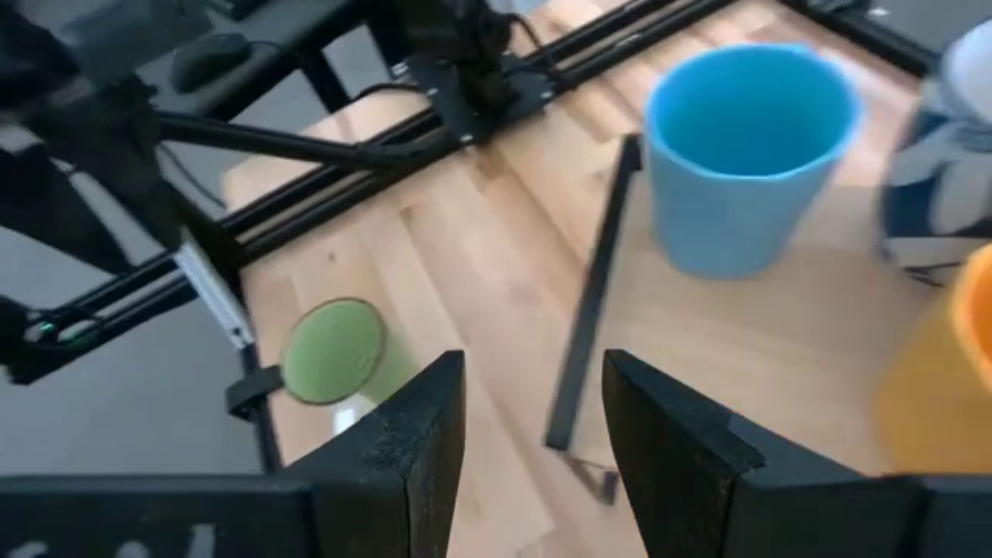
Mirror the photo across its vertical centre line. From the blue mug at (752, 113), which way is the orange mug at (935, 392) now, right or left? Left.
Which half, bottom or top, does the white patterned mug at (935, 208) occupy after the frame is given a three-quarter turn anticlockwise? Bottom.
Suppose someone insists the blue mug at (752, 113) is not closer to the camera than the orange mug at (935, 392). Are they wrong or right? Right.
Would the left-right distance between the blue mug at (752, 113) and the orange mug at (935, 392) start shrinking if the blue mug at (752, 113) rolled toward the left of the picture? No.
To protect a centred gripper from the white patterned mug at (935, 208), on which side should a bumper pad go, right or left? Right.
